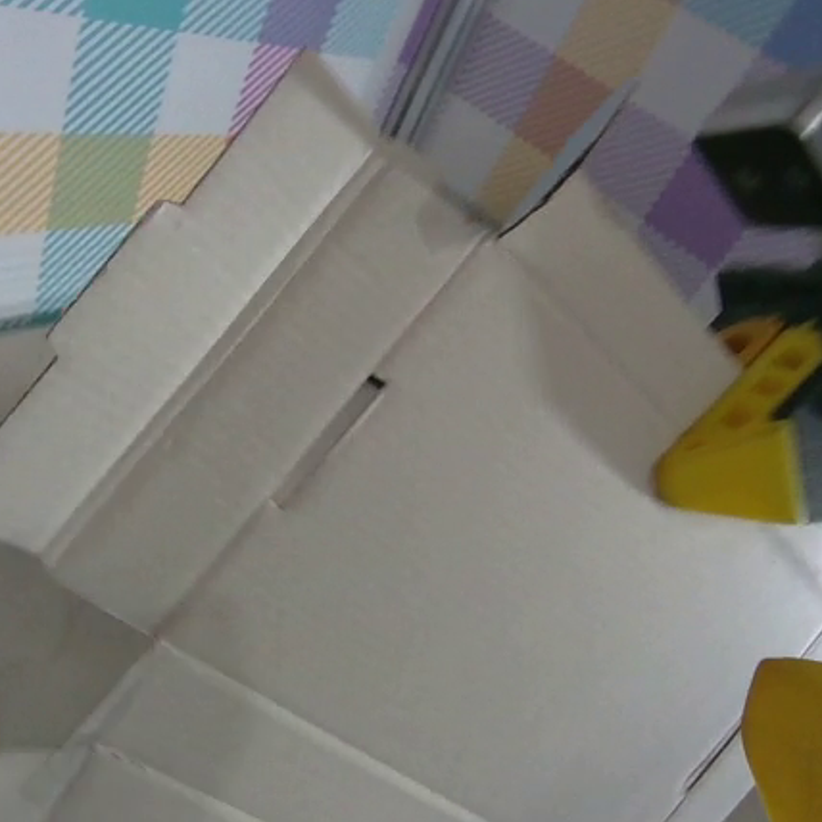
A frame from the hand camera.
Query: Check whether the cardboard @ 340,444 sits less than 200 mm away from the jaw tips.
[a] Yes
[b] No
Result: [a]
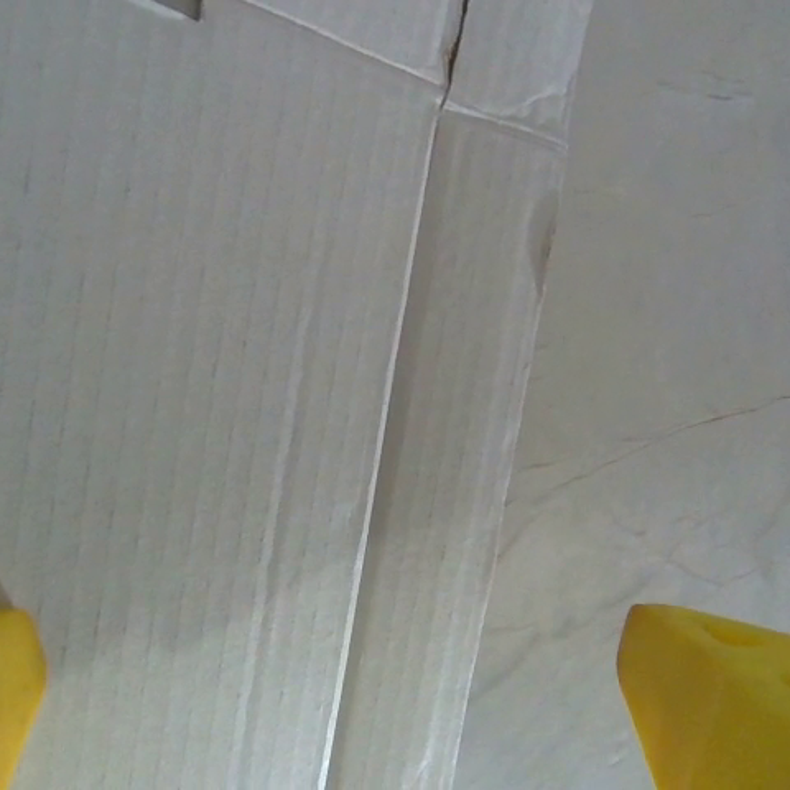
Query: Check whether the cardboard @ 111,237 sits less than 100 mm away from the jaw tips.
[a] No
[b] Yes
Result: [b]
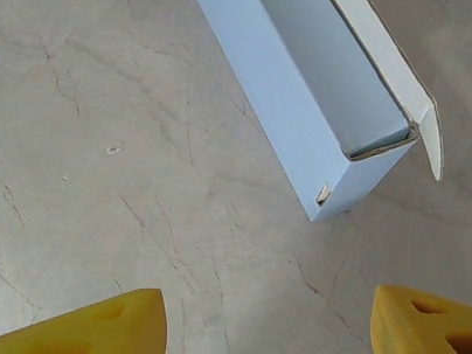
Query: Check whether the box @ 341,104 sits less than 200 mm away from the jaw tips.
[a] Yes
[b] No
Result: [a]
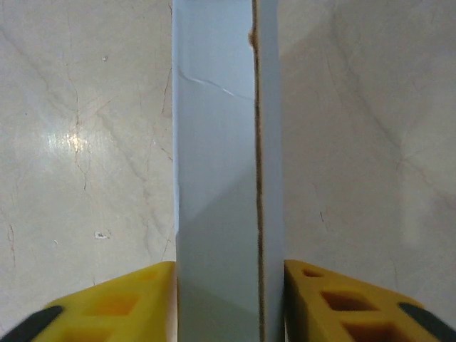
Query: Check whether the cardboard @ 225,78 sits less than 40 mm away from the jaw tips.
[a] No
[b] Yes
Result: [a]
